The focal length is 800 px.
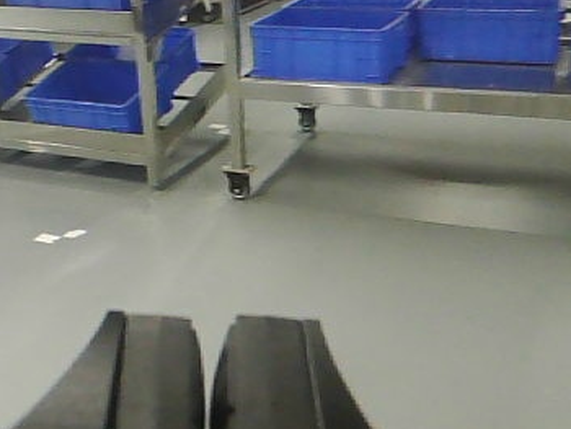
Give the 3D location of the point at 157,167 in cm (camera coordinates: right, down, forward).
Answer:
(-38.9, -14.4, 243.6)

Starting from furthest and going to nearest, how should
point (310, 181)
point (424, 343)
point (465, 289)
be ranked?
point (310, 181) > point (465, 289) > point (424, 343)

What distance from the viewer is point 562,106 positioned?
2137mm

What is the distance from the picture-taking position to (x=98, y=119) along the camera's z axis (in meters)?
2.441

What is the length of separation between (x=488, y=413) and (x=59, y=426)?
5.058 feet

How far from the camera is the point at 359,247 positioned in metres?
2.138

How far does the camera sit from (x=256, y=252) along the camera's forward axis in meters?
2.102

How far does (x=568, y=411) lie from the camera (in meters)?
1.556

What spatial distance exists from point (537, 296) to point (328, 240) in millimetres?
522

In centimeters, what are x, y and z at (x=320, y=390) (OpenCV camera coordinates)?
(0.4, 2.2, 10.2)

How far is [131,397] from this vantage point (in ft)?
0.327

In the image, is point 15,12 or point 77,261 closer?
point 77,261

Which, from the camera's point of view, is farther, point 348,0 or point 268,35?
point 348,0

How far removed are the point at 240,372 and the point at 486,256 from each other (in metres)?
2.057

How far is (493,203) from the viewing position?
239.2 centimetres

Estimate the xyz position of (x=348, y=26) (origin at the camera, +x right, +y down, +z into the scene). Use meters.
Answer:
(0.199, -0.604, 2.636)

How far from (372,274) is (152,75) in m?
0.871

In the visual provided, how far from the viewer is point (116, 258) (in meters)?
2.062

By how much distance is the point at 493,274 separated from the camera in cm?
201.7

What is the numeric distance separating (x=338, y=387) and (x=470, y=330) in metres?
1.742

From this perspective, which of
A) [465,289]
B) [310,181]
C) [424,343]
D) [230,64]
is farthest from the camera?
[310,181]

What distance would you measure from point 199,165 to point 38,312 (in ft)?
3.158

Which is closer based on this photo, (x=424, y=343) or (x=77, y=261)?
(x=424, y=343)
